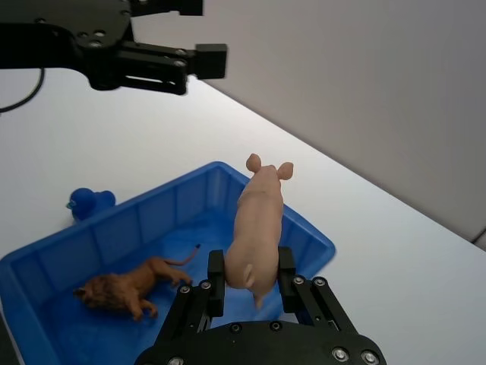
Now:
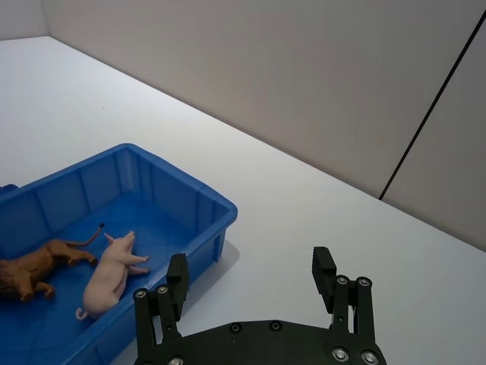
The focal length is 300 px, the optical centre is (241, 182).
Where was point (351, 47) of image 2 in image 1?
[466, 76]
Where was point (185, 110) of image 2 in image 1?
[262, 122]
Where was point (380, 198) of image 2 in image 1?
[473, 241]
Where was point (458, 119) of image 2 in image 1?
out of view
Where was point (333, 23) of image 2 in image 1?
[449, 48]
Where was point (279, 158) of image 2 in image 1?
[360, 184]
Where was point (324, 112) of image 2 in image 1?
[419, 141]
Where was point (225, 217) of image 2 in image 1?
[324, 255]
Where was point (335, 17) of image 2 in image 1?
[452, 42]
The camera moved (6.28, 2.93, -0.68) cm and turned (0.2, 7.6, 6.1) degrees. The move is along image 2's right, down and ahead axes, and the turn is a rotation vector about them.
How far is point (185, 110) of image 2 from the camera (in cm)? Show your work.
Match in image 1: (262, 122)
Lens distortion: small
Without the rotation = (262, 122) rotated by (-0.2, -7.6, -6.1) degrees = (216, 123)
Shift in x = 216 - 185 = 31 px
Pixels from centre = 216 - 241 = -25 px
Depth = (focal length × move right - pixels from centre × move ahead) / shift = (300 × 6.28 - (-25) × (-0.68)) / 31 = (1884 - 17) / 31 = 1867 / 31 = 60.2 cm
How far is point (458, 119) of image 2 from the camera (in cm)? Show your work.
Match in image 1: out of view, so can't triangulate
Depth ≈ 37.0 cm
